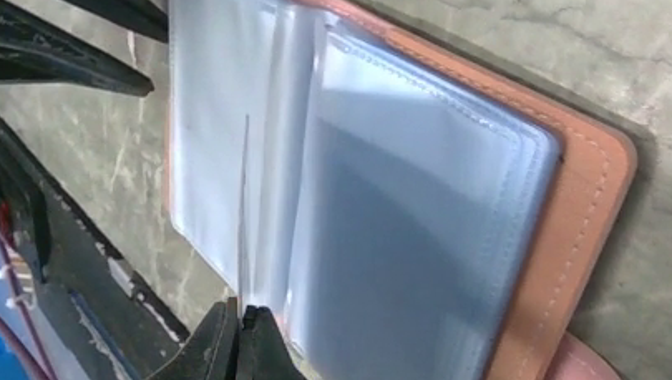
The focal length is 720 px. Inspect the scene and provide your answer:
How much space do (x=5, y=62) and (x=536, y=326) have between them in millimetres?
183

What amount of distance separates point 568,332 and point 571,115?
0.137ft

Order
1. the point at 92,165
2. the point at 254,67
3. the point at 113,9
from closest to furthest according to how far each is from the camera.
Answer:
the point at 254,67 → the point at 113,9 → the point at 92,165

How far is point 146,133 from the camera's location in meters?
0.284

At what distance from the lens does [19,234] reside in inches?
18.41

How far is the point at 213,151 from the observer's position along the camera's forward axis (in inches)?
8.62

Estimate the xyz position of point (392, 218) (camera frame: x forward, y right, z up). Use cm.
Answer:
(16.4, 1.2, -0.6)

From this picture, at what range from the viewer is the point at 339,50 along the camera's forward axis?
0.550 ft

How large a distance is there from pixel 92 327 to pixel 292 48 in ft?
0.944

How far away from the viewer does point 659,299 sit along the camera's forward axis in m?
0.126

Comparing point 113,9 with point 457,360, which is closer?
point 457,360

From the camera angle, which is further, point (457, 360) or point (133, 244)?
point (133, 244)

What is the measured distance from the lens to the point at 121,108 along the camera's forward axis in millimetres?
301

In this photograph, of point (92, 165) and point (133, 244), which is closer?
point (133, 244)

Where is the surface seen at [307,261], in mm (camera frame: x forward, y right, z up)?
(194, -8, -19)

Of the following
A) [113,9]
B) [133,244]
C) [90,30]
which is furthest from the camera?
[133,244]

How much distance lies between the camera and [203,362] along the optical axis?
10.3cm

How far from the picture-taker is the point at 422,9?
0.153 metres

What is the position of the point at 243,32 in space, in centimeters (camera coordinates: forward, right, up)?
(19.3, -2.5, 4.2)

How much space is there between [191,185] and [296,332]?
6.3 centimetres

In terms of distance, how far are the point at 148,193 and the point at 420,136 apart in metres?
0.177

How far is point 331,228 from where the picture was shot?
183 mm

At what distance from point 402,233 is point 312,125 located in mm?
38
